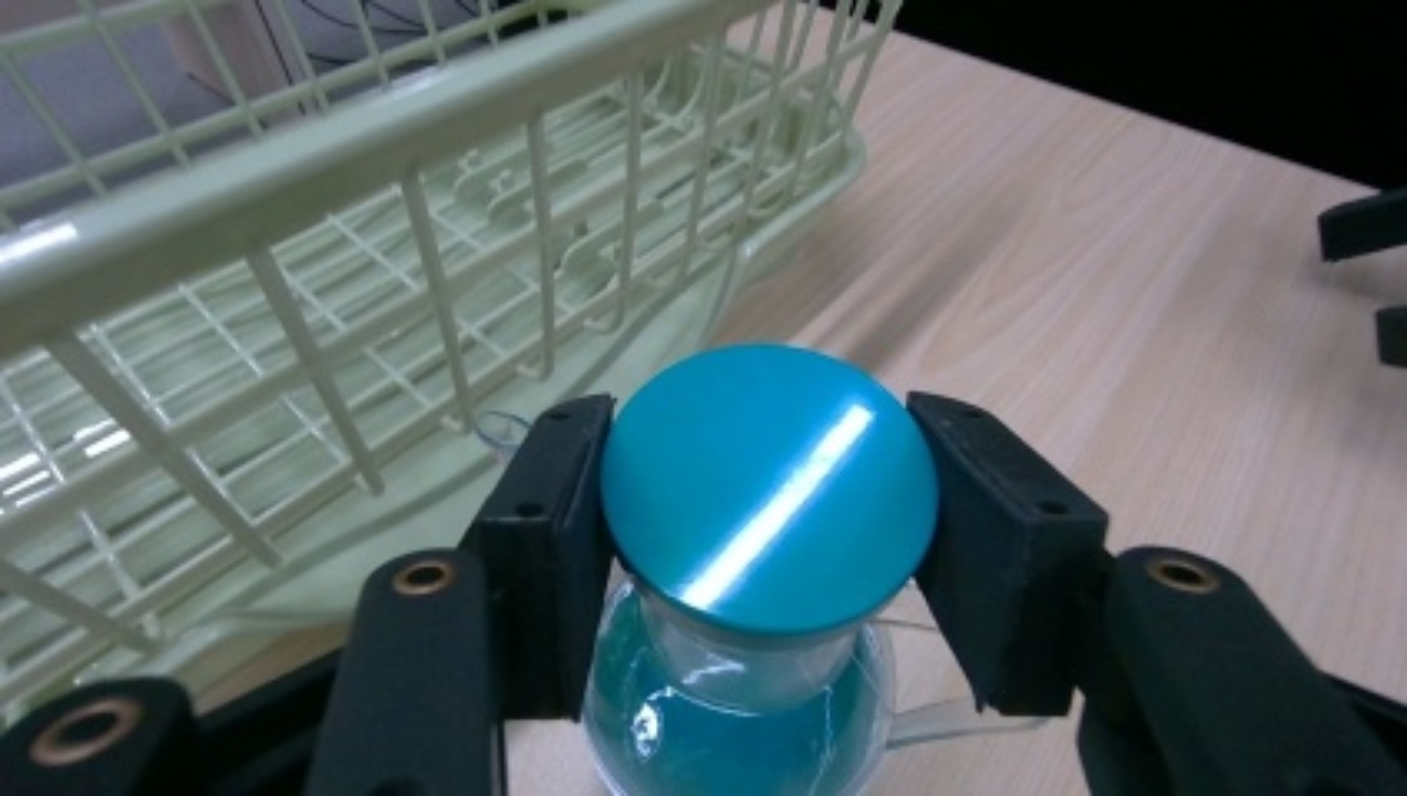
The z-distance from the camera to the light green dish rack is 24.8 cm.
